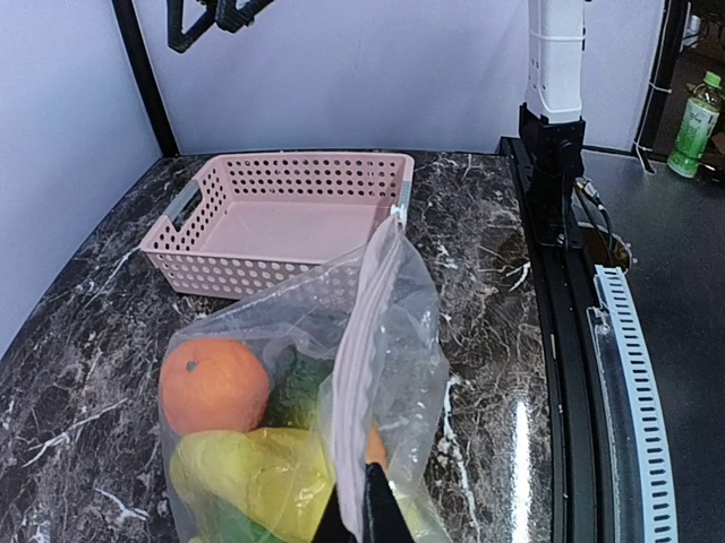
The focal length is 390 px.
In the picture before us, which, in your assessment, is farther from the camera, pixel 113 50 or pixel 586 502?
pixel 113 50

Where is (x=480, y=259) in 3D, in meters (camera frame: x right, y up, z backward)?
(0.154, 0.016, -0.453)

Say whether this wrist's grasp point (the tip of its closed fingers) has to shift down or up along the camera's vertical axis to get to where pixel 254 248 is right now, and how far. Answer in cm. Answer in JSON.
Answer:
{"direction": "up", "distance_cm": 8.7}

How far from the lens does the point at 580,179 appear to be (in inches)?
20.79

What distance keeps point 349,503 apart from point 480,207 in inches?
20.02

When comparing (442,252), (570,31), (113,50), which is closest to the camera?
(570,31)

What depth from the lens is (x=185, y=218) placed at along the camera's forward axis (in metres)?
0.547

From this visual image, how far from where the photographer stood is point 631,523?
0.721 ft

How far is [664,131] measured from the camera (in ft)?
1.779

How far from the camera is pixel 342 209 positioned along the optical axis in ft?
1.775

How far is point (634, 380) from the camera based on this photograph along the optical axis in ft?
1.020

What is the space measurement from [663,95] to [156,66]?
100.3 centimetres

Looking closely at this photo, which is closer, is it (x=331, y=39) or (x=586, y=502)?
(x=586, y=502)

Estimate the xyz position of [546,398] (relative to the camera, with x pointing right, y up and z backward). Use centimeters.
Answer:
(18.0, -11.7, -31.9)

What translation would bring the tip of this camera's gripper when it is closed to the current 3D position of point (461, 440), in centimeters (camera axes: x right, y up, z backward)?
(9.1, -9.0, -21.2)

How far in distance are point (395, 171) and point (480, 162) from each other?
202 mm

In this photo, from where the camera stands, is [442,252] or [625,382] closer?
[625,382]

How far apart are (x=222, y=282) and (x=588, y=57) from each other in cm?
68.5

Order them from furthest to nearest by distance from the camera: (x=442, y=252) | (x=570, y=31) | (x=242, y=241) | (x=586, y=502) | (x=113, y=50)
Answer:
(x=113, y=50)
(x=242, y=241)
(x=442, y=252)
(x=570, y=31)
(x=586, y=502)

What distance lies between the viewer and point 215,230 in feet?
1.772

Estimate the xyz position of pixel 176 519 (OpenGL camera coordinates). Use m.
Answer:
(-0.151, -0.210, -0.261)

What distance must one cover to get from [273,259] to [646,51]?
71.5cm

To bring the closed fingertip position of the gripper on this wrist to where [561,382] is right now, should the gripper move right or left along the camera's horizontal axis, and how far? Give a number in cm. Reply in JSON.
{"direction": "right", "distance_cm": 20.1}

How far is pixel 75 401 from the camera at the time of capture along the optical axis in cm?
35.4

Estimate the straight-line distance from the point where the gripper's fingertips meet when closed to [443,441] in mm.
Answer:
245

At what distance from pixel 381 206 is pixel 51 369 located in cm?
50.3

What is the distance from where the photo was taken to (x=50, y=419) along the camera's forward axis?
1.103 ft
